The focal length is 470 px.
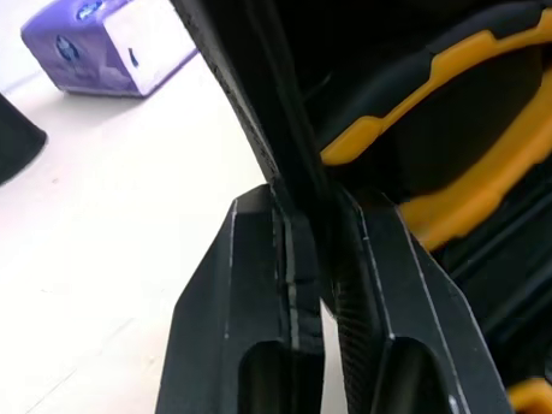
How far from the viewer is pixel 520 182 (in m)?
0.109

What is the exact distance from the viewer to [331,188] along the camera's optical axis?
0.080m

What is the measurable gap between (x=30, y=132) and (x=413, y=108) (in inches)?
14.64

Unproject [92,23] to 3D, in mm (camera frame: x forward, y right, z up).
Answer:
(348, -133, 133)

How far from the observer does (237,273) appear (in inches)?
2.53

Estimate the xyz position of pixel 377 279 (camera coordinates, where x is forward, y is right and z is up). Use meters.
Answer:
(0.063, 0.014, -0.010)

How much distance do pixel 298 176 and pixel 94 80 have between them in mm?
367

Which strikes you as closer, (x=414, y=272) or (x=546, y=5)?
(x=414, y=272)

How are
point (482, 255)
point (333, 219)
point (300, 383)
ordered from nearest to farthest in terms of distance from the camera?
point (300, 383) → point (333, 219) → point (482, 255)

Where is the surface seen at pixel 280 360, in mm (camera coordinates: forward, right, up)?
(58, 1, -19)

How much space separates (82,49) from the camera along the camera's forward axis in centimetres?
36.8

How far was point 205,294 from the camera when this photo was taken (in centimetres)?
6.4

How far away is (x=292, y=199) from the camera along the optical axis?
76mm

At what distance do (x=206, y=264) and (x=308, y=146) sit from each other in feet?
0.075

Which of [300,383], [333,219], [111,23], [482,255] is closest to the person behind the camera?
[300,383]

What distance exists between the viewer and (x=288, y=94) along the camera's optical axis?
0.064 metres

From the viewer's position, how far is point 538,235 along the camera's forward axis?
0.365ft

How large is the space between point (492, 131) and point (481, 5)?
1.18 inches

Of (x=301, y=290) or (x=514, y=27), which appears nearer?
(x=301, y=290)

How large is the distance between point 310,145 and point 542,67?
71 mm

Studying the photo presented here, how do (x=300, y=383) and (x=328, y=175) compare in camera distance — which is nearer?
(x=300, y=383)

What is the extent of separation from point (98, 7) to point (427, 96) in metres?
0.334

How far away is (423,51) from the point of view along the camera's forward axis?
8.1 centimetres
